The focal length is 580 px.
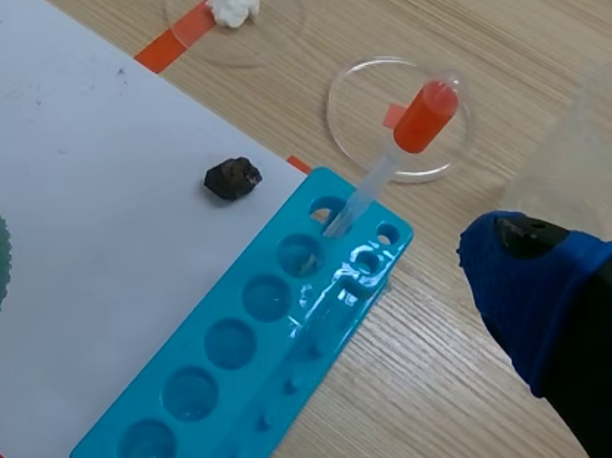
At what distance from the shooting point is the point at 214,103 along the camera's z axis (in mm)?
334

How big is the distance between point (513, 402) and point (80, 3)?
0.339 m

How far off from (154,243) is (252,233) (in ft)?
0.166

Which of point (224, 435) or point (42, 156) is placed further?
point (42, 156)

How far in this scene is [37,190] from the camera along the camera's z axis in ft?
0.964

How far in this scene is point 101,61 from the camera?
0.336 meters

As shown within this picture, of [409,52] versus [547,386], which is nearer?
[547,386]

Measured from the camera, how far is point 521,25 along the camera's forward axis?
0.400m

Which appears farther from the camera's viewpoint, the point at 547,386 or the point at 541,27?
the point at 541,27

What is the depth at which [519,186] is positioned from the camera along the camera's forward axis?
12.26 inches

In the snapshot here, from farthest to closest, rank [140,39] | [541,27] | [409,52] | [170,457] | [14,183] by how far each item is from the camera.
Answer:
[541,27], [409,52], [140,39], [14,183], [170,457]

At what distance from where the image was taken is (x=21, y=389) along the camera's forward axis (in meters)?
0.251

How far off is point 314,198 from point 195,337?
0.239 feet

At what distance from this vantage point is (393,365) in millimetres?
282

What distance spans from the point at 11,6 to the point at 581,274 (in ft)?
1.215

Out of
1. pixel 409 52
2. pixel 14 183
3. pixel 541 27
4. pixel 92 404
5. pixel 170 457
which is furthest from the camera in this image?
pixel 541 27

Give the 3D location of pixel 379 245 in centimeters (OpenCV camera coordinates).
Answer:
(2.9, 0.6, 22.9)

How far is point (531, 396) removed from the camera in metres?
0.284

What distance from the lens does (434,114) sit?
160 millimetres

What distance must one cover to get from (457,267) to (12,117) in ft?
0.840

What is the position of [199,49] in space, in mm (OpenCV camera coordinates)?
(-65, -110, 350)

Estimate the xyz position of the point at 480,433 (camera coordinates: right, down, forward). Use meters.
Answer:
(0.081, 0.096, 0.273)

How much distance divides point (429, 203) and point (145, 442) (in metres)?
0.201
